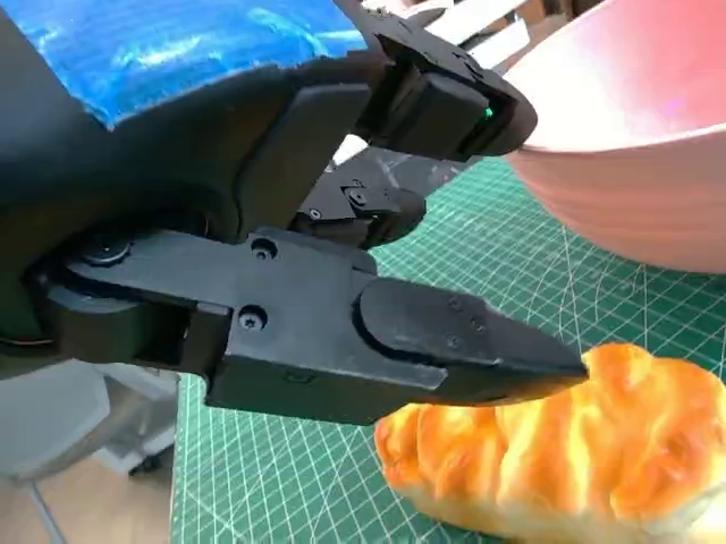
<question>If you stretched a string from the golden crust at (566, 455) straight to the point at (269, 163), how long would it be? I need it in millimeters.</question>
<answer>107</answer>
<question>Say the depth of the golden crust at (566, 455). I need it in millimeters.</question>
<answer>118</answer>
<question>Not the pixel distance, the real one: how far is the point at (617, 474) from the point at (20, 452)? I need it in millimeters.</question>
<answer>1314</answer>
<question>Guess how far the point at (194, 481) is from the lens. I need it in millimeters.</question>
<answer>256</answer>
